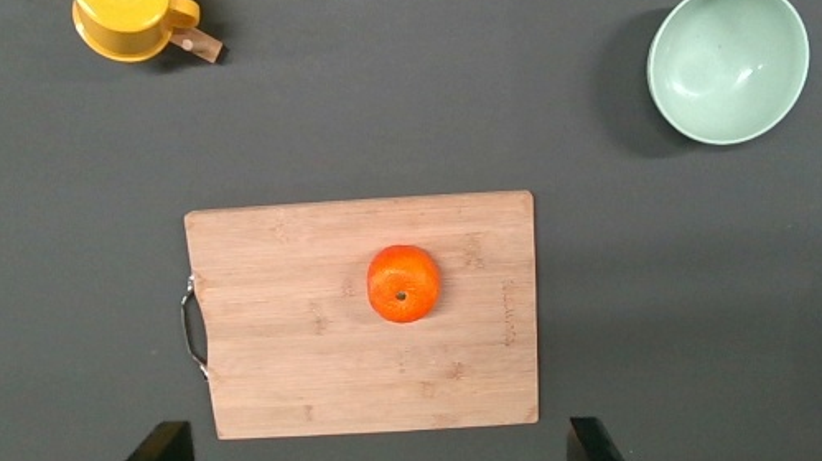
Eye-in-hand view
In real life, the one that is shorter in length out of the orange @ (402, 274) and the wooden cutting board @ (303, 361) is the orange.
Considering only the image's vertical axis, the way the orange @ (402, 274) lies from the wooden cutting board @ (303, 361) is up.
